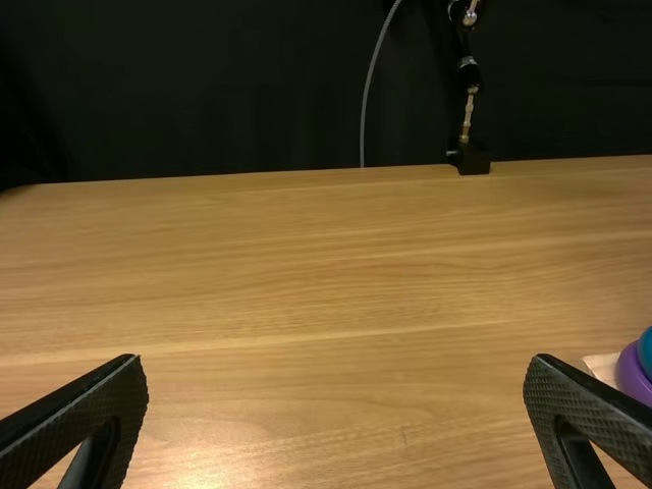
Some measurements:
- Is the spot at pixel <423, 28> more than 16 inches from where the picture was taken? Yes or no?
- Yes.
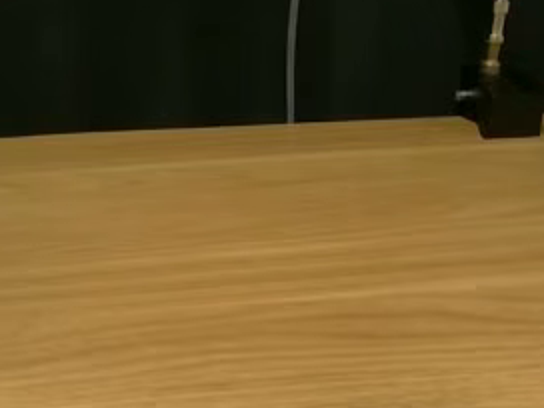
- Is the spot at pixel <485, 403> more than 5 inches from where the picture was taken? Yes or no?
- Yes.
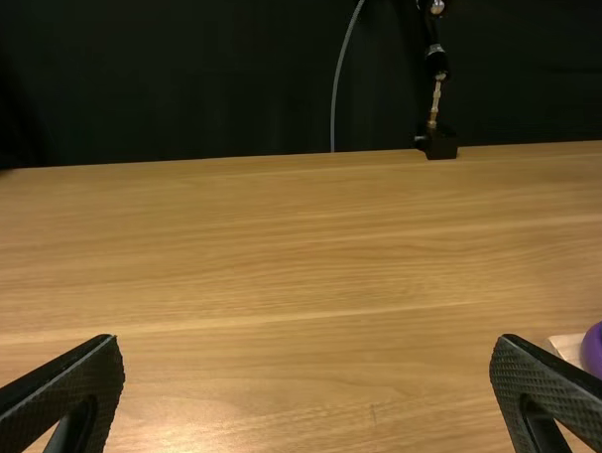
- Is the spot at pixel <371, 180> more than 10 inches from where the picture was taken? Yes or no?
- Yes.
